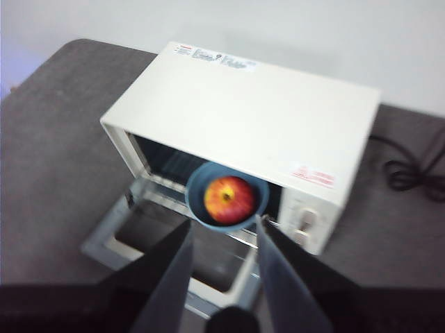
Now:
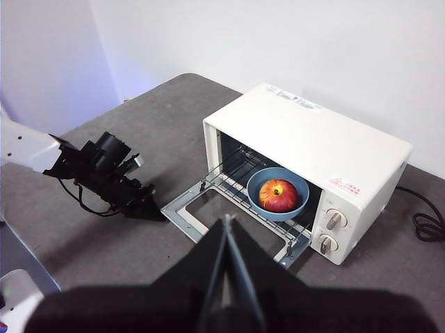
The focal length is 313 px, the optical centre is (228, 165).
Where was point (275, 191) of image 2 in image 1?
[224, 196]
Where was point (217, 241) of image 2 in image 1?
on the gripper
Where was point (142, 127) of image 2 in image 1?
[30, 132]
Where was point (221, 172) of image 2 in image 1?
[150, 173]
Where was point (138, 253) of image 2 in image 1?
hidden
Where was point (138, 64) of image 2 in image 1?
[7, 42]
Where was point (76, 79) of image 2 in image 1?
out of view
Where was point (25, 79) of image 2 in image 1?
out of view
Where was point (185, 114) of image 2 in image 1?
[85, 99]
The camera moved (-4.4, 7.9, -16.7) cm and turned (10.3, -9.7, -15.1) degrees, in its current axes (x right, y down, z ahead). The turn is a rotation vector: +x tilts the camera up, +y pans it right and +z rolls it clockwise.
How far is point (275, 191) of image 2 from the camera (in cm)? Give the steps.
Same point in image 1: (224, 196)
Lens distortion: small
With the camera's turn undone = (224, 196) rotated by (-10.3, 9.7, 15.1) degrees = (262, 259)
Parallax in y = 259 - 191 = 68 px
Pixels from centre = 259 - 165 = 94 px
Depth = (focal length * move down - pixels from centre * move ahead) / parallax = (313 * 7.9 - 94 * (-16.7)) / 68 = (2472.7 - (-1569.8)) / 68 = 4042.5 / 68 = 59.4 cm
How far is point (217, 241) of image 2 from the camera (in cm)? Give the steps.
Same point in image 1: it moves with the camera, so can't triangulate
Depth ≈ 10.5 cm
